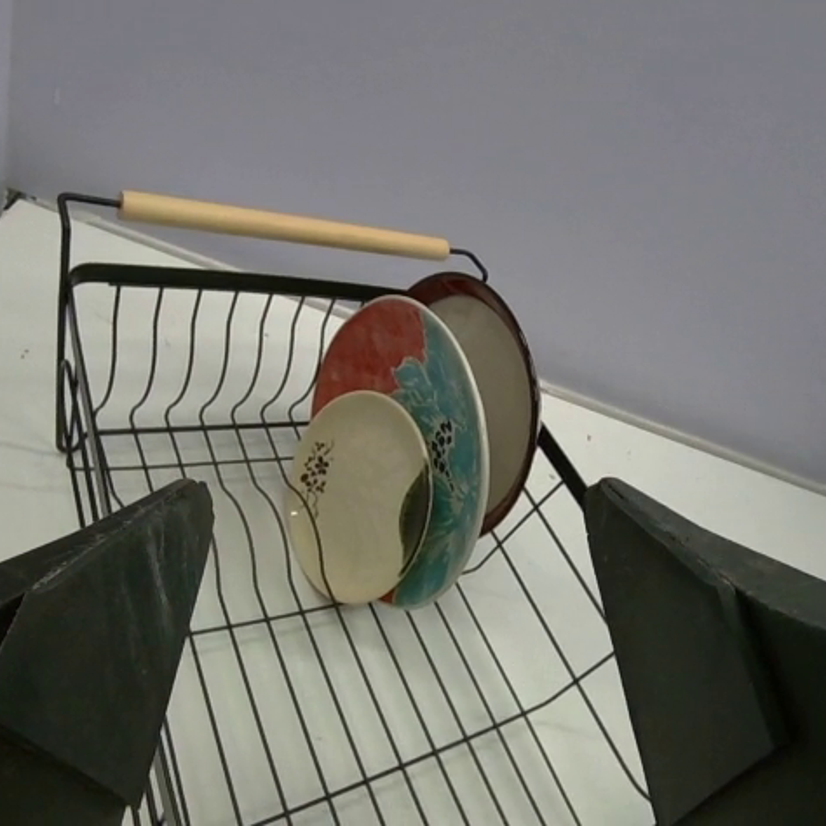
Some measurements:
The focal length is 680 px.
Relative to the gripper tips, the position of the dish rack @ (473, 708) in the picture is lower.
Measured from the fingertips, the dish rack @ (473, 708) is 0.39 metres away.
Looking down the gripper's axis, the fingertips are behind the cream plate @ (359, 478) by 0.20 metres.
